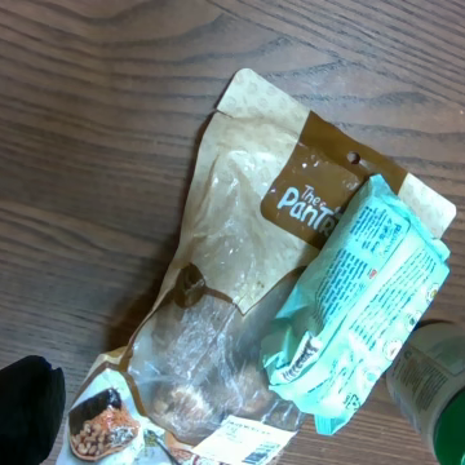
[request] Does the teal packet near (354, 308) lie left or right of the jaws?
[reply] right
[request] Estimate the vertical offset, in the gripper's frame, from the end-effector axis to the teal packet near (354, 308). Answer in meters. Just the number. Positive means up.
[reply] -0.057
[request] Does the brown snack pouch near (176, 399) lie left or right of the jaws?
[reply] left
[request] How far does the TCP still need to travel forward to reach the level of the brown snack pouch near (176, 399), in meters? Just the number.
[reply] 0.092
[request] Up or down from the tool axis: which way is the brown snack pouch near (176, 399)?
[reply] down
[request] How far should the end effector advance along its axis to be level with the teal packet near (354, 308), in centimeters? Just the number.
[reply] 10.5
